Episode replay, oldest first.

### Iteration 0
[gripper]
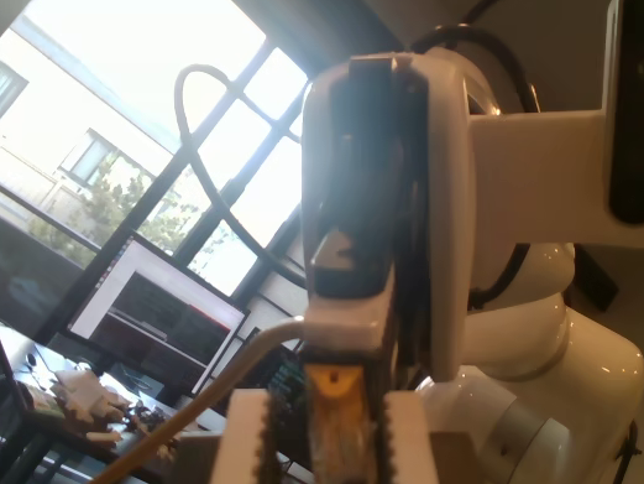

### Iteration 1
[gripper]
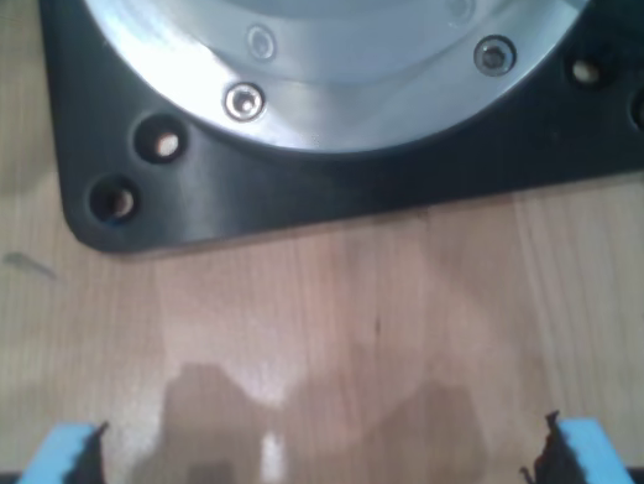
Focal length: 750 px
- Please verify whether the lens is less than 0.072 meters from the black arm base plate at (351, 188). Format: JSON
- {"value": false}
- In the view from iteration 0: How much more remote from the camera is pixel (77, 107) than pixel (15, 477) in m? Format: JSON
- {"value_m": 0.48}
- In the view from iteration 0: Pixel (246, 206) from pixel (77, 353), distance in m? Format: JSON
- {"value_m": 1.11}
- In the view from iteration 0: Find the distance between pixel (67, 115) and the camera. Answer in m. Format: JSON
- {"value_m": 3.02}
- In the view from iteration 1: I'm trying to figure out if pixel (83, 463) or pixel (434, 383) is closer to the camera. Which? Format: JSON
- {"value": "pixel (83, 463)"}
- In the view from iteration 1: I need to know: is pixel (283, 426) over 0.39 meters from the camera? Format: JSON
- {"value": false}
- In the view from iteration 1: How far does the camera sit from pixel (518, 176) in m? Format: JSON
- {"value_m": 0.16}
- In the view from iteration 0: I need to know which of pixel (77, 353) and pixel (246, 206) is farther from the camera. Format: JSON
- {"value": "pixel (246, 206)"}
